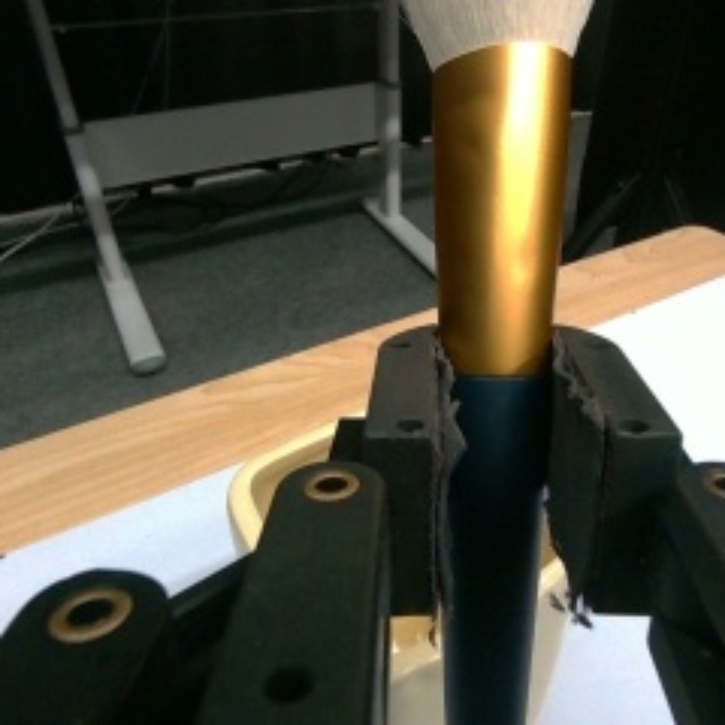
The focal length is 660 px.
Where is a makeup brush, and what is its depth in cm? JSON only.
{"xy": [496, 43], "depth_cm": 8.3}
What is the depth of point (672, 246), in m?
0.58
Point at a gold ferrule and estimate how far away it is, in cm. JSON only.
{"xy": [499, 89], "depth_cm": 8.3}
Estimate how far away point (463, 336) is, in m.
0.09
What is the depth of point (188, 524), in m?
0.31
